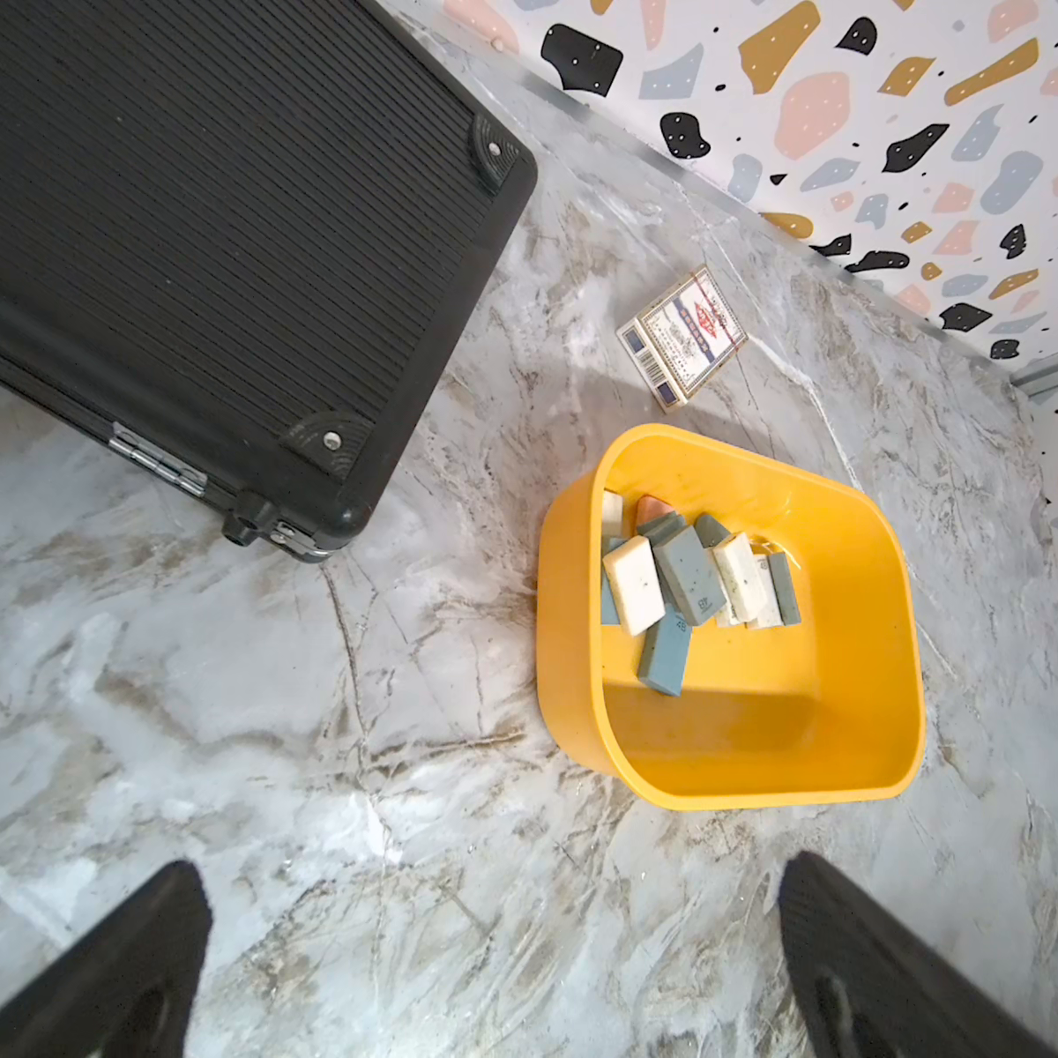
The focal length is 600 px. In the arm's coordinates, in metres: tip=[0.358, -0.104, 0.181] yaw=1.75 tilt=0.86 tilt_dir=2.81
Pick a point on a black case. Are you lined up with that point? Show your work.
Black case: pixel (97, 228)
Going straight down, the gripper lands at: (287, 784)
Error right in the image: about -0.082 m
Error up in the image: about 0.163 m
Image right, in the arm's axes = (cos(yaw), sin(yaw)) = (cos(1.75), sin(1.75)) = (-0.178, 0.984)
Image up, in the arm's axes = (-sin(yaw), cos(yaw)) = (-0.984, -0.178)
Move = error right * image right + error up * image up = -0.082 * (-0.178, 0.984) + 0.163 * (-0.984, -0.178) = (-0.146, -0.110) m
Goal = tip + move = (0.358, -0.104) + (-0.146, -0.110) = (0.212, -0.214) m
Length of the move = sqrt((-0.146)^2 + (-0.110)^2) = 0.183 m
Lined up (within 0.02 m)? 0.183 >= 0.02, so no
